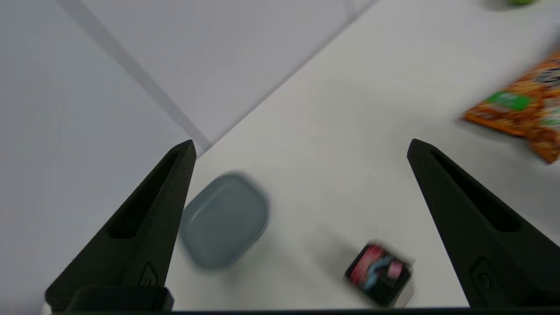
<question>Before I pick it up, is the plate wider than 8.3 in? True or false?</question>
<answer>False.</answer>
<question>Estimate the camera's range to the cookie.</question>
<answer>Maybe 12.7 in.</answer>
